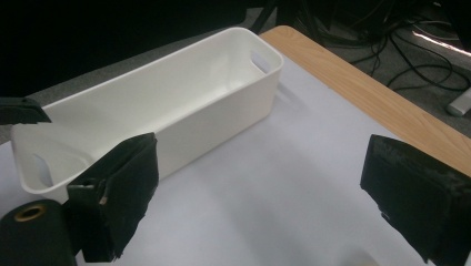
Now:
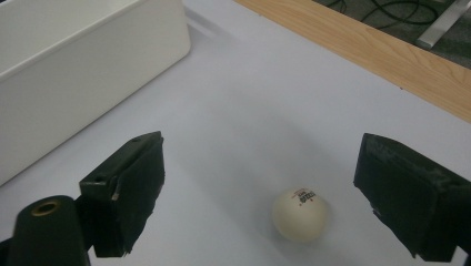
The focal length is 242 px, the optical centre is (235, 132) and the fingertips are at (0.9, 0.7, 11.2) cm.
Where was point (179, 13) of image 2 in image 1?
[273, 86]
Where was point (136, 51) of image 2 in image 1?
[236, 115]
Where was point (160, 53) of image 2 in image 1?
[250, 116]
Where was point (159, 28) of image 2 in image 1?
[258, 99]
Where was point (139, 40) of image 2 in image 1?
[242, 107]
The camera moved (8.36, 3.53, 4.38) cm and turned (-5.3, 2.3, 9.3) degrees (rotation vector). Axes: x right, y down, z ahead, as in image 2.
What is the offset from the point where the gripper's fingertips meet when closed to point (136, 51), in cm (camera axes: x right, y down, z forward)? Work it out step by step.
In image 1: (236, 115)
Lens distortion: small
Corrected for the turn = (236, 115) rotated by (5.3, -2.3, -9.3) degrees = (222, 93)
Disparity in x = 222 - 136 = 86 px
Pixels from centre = 222 - 235 = -13 px
Depth = (focal length * move right - pixels from centre * move ahead) / disparity = (242 * 8.36 - (-13) * 4.38) / 86 = (2023.12 - (-56.94)) / 86 = 2080.06 / 86 = 24.2 cm
Right of the camera = (x - centre x) * depth / focal length = (136 - 235) * 24.2 / 242 = -9.9 cm
Down from the camera = (y - centre y) * depth / focal length = (51 - 132) * 24.2 / 242 = -8.1 cm
Offset = (right, down, depth) - fingertips = (-9.9, -8.1, 24.2) - (0.9, 0.7, 11.2) = (-10.8, -8.8, 13.0) cm
Between the fingers? no
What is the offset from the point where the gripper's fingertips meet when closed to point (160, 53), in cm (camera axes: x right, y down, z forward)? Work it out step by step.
In image 1: (250, 116)
Lens distortion: small
Corrected for the turn = (250, 116) rotated by (5.3, -2.3, -9.3) degrees = (236, 92)
Disparity in x = 236 - 160 = 76 px
Pixels from centre = 236 - 235 = 1 px
Depth = (focal length * move right - pixels from centre * move ahead) / disparity = (242 * 8.36 - 1 * 4.38) / 76 = (2023.12 - 4.38) / 76 = 2018.74 / 76 = 26.6 cm
Right of the camera = (x - centre x) * depth / focal length = (160 - 235) * 26.6 / 242 = -8.2 cm
Down from the camera = (y - centre y) * depth / focal length = (53 - 132) * 26.6 / 242 = -8.7 cm
Offset = (right, down, depth) - fingertips = (-8.2, -8.7, 26.6) - (0.9, 0.7, 11.2) = (-9.1, -9.4, 15.4) cm
Between the fingers? no
